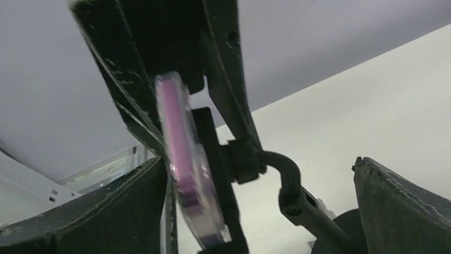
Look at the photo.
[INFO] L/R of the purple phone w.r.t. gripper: Left
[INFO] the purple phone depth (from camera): 5.3 inches
